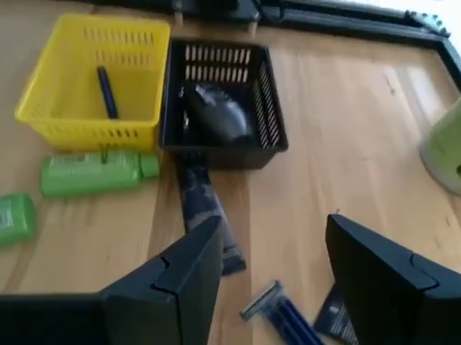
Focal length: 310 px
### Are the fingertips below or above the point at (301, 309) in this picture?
above

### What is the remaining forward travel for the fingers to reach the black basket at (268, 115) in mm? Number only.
226

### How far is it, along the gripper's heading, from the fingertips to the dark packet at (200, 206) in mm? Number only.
143

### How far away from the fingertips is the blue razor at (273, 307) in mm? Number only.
167

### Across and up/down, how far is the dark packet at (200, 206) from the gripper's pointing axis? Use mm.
left by 53 / down by 65

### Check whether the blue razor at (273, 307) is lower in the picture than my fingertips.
yes

